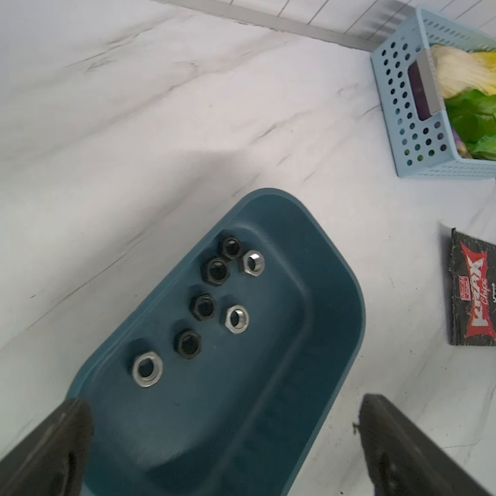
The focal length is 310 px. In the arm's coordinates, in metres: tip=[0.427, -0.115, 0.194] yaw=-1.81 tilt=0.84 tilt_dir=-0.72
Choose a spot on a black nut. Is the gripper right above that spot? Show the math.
Black nut: pixel (202, 307)
Spot straight below the gripper: (115, 354)
Error right in the picture ≈ 0.073 m
Error up in the picture ≈ 0.035 m
Picture right, in the arm's axes = (cos(yaw), sin(yaw)) = (cos(-1.81), sin(-1.81)) = (-0.237, -0.972)
Picture up, in the arm's axes = (-sin(yaw), cos(yaw)) = (0.972, -0.237)
Move = error right * picture right + error up * picture up = 0.073 * (-0.237, -0.972) + 0.035 * (0.972, -0.237) = (0.017, -0.079) m
Goal = tip + move = (0.427, -0.115) + (0.017, -0.079) = (0.444, -0.194) m
Length of the move = sqrt(0.017^2 + (-0.079)^2) = 0.081 m
Lined up (within 0.02 m)? 0.081 >= 0.02, so no
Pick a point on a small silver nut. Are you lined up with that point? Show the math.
Small silver nut: pixel (252, 260)
Spot straight below the gripper: (115, 354)
Error right in the picture ≈ 0.126 m
Error up in the picture ≈ 0.079 m
Picture right, in the arm's axes = (cos(yaw), sin(yaw)) = (cos(-1.81), sin(-1.81)) = (-0.237, -0.972)
Picture up, in the arm's axes = (-sin(yaw), cos(yaw)) = (0.972, -0.237)
Move = error right * picture right + error up * picture up = 0.126 * (-0.237, -0.972) + 0.079 * (0.972, -0.237) = (0.047, -0.141) m
Goal = tip + move = (0.427, -0.115) + (0.047, -0.141) = (0.474, -0.256) m
Length of the move = sqrt(0.047^2 + (-0.141)^2) = 0.149 m
Lined up (within 0.02 m)? 0.149 >= 0.02, so no
